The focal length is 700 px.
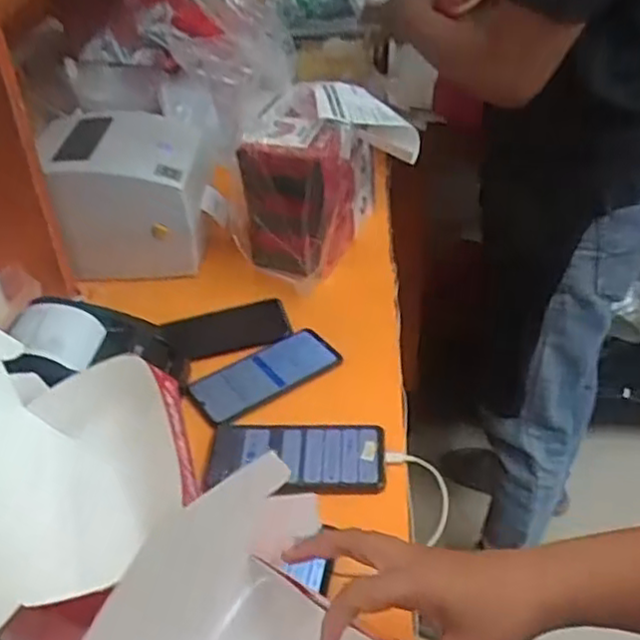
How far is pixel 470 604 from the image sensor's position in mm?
412

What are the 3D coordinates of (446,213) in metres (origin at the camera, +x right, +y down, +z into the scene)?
(0.252, -0.212, 1.401)

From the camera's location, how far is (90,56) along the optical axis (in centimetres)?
135.1

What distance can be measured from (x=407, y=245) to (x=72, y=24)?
0.908 metres

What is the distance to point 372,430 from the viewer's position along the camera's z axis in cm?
69.2

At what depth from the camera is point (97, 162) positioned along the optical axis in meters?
0.835

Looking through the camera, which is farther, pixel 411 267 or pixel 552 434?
pixel 411 267

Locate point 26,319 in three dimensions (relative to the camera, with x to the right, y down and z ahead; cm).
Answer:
(-30.1, 0.0, 72.0)

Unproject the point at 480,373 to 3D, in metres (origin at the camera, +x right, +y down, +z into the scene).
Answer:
(0.368, 0.122, 1.605)

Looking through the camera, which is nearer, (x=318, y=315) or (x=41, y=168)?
(x=41, y=168)

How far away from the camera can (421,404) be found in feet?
5.274

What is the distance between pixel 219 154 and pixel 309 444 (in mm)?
671

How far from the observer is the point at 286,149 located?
0.798 metres

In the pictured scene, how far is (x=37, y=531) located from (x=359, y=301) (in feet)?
1.570

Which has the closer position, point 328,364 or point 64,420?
point 64,420

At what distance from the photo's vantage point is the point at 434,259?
1475mm

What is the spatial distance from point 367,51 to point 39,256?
0.704 m

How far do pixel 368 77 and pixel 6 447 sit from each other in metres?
1.023

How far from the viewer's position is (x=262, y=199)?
32.69 inches

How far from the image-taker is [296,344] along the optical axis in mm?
799

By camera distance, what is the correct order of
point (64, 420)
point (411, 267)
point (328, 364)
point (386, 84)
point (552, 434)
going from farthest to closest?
1. point (411, 267)
2. point (386, 84)
3. point (552, 434)
4. point (328, 364)
5. point (64, 420)

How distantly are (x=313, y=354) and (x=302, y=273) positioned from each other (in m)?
0.145

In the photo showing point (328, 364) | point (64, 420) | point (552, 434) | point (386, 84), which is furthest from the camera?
point (386, 84)
